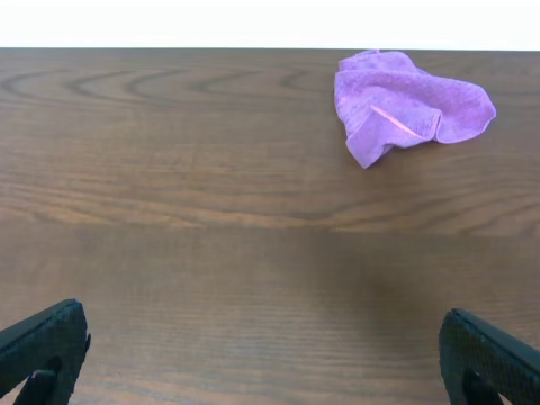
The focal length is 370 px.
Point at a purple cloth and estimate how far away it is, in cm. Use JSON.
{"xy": [405, 107], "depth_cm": 47.2}
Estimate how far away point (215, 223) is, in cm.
41.6
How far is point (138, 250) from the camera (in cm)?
39.9
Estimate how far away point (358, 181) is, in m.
0.45
